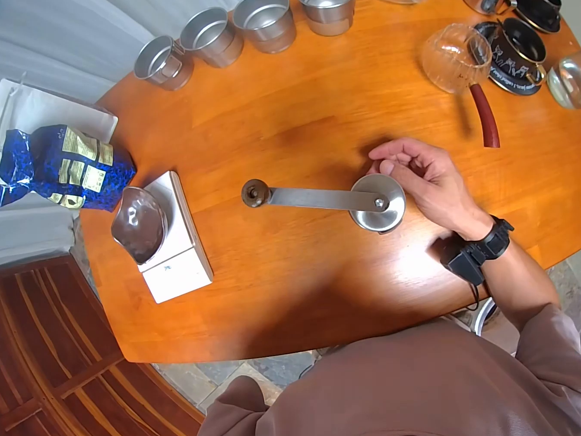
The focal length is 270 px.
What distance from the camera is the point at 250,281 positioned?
0.377m

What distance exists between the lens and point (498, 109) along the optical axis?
0.280 meters

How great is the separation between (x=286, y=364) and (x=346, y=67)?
1.244 meters

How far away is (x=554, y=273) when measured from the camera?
0.787m

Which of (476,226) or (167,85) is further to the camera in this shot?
(167,85)

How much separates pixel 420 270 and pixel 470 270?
71 mm

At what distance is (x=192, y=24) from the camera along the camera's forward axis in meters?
0.306

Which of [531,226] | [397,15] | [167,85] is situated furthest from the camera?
[167,85]

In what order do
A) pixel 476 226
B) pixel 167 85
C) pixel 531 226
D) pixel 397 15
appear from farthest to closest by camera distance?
pixel 167 85, pixel 397 15, pixel 531 226, pixel 476 226

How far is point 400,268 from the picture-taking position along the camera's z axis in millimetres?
328

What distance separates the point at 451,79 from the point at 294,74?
8.72 inches

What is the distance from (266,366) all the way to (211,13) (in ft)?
4.437

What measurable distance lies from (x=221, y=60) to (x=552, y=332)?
589 mm

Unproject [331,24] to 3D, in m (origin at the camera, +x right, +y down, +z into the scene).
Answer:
(0.050, -0.285, 0.311)

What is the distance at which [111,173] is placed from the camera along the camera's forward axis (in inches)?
14.65

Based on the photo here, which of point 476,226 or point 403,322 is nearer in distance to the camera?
point 476,226

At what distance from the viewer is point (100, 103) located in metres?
0.442

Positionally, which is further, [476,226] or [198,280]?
[198,280]

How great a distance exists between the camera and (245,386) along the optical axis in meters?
0.318

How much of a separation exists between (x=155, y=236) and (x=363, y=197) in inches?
12.24

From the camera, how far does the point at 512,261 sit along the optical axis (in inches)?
9.16

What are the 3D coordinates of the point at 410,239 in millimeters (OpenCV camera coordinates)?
(158, 29, 325)

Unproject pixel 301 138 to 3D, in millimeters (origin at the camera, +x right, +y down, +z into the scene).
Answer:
(14, -109, 353)
